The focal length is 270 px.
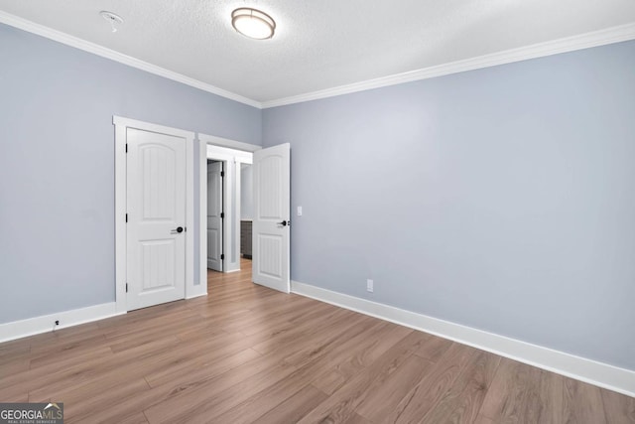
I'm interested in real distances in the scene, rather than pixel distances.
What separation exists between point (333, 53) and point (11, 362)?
156 inches

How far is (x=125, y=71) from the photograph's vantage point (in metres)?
3.11

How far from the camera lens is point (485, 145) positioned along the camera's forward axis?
8.83ft

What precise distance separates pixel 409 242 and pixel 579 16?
7.77ft

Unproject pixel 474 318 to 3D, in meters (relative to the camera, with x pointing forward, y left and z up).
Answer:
(2.72, -1.59, -1.07)

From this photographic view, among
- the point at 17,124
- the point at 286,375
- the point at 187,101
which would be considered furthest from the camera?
the point at 187,101

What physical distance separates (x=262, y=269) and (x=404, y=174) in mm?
2734

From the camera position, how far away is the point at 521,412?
1.80 m

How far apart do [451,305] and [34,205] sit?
14.0 ft

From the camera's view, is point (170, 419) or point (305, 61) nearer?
point (170, 419)

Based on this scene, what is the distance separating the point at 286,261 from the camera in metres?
4.15

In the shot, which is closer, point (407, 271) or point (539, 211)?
point (539, 211)

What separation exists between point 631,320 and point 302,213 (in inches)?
137

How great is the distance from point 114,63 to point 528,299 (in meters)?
4.92

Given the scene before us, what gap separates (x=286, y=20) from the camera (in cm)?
234

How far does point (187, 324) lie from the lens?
2973mm

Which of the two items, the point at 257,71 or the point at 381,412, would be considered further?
the point at 257,71

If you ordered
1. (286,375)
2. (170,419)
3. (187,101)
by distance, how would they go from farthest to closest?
(187,101) > (286,375) > (170,419)

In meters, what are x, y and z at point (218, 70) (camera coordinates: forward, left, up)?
(3.31, 1.21, 1.74)

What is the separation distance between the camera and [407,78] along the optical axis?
3.16 m

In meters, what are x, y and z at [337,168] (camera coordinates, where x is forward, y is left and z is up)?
(3.75, -0.28, 0.61)

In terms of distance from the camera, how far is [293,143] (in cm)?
423

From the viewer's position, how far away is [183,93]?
360cm
